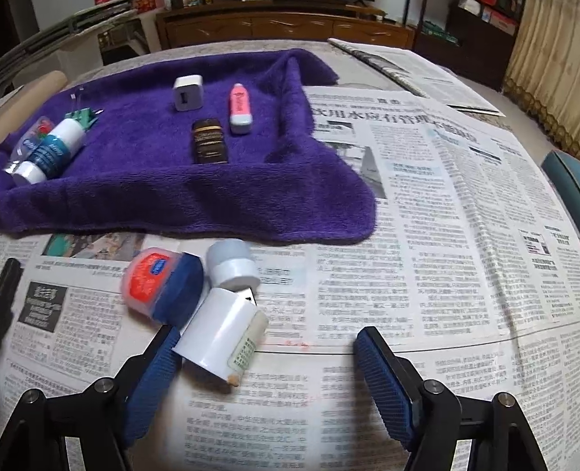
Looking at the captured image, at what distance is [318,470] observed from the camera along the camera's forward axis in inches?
3.28

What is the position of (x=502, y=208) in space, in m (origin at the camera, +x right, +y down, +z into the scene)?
(0.177, -0.027, 0.180)

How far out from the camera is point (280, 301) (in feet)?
0.424

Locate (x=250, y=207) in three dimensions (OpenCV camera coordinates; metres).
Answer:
(-0.020, -0.014, 0.137)

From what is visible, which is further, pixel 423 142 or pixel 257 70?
pixel 257 70

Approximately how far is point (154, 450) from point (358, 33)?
219.0 cm

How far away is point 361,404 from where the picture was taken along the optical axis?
0.101 metres

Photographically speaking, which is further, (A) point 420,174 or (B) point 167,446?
(A) point 420,174

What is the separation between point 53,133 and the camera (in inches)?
6.48

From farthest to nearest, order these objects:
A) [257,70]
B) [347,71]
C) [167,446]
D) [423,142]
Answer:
[347,71], [257,70], [423,142], [167,446]

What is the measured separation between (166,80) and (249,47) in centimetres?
19.6

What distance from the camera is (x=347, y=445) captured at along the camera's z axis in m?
0.090

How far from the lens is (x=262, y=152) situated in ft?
0.616

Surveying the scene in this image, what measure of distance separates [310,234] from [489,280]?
118 millimetres

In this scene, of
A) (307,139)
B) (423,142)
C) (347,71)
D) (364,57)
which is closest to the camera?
(307,139)

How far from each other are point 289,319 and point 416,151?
0.174 metres

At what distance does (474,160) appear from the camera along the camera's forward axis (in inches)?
8.42

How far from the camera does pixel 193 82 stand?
21.4 cm

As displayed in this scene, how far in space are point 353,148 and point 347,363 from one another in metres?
0.156

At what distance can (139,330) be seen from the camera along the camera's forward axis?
0.115 m

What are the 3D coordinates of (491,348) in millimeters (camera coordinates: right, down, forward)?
(114, 59, 115)

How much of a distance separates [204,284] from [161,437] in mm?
77

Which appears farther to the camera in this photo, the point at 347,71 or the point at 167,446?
the point at 347,71
